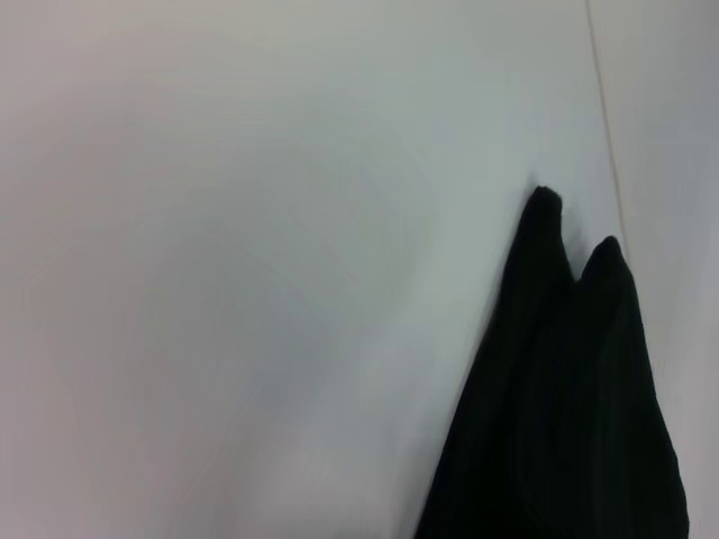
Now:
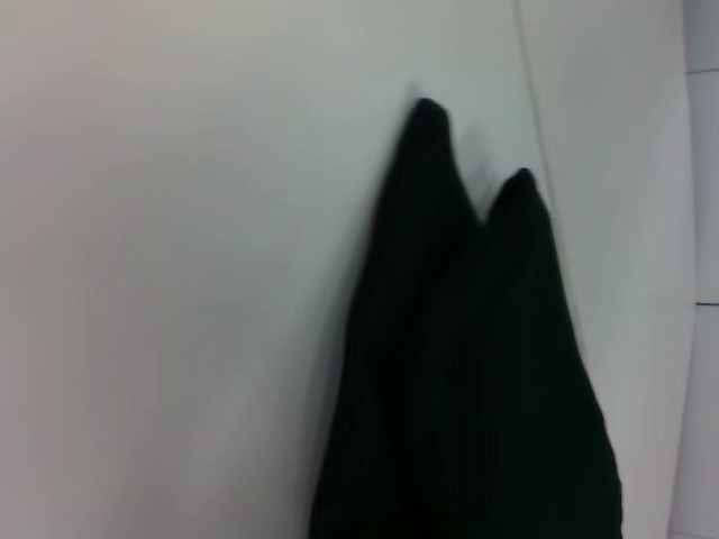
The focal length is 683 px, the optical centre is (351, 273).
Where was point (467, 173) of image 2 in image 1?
[566, 240]
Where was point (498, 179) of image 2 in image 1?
[589, 243]
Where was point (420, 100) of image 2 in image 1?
[538, 188]
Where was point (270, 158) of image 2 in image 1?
[442, 254]
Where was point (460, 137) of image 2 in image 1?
[561, 212]
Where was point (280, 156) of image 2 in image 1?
[447, 251]
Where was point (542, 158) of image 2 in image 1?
[620, 221]
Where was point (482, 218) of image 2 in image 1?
[577, 277]
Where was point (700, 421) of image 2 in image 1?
out of view
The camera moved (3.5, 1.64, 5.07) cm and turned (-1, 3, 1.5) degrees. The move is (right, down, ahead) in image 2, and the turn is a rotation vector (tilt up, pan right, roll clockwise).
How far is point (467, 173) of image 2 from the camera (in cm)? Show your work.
Same point in image 1: (566, 240)
Lens distortion: small
Corrected for the turn = (566, 240) rotated by (1, -3, -1.5) degrees = (526, 224)
Parallax in x = 526 - 467 = 59 px
Pixels from centre = 526 - 351 = 175 px
Depth = (focal length * move right - pixels from centre * move ahead) / parallax = (683 * 3.5 - 175 * 5.07) / 59 = (2390.5 - 887.25) / 59 = 1503.25 / 59 = 25.5 cm
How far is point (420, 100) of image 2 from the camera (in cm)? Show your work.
Same point in image 1: (538, 188)
Lens distortion: small
Corrected for the turn = (538, 188) rotated by (1, -3, -1.5) degrees = (498, 173)
Parallax in x = 498 - 420 = 78 px
Pixels from centre = 498 - 351 = 147 px
Depth = (focal length * move right - pixels from centre * move ahead) / parallax = (683 * 3.5 - 147 * 5.07) / 78 = (2390.5 - 745.29) / 78 = 1645.21 / 78 = 21.1 cm
